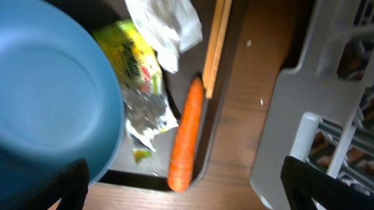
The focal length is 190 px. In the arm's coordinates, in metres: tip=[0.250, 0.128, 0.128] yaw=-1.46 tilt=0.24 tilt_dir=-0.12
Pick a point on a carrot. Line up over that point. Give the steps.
Carrot: pixel (186, 137)
Where the gripper would land: (179, 111)
Error right in the picture ≈ 0.007 m
Error up in the picture ≈ -0.026 m
Picture right, in the arm's axes = (cos(yaw), sin(yaw)) = (cos(-1.46), sin(-1.46)) = (0.111, -0.994)
Picture up, in the arm's axes = (-sin(yaw), cos(yaw)) = (0.994, 0.111)
Move = error right * picture right + error up * picture up = 0.007 * (0.111, -0.994) + (-0.026) * (0.994, 0.111) = (-0.025, -0.010) m
New position = tip + move = (0.250, 0.128) + (-0.025, -0.010) = (0.225, 0.118) m
Length of the move = sqrt((-0.025)^2 + (-0.010)^2) = 0.027 m
Lined up before moving (within 0.02 m)? 0.027 >= 0.02, so no
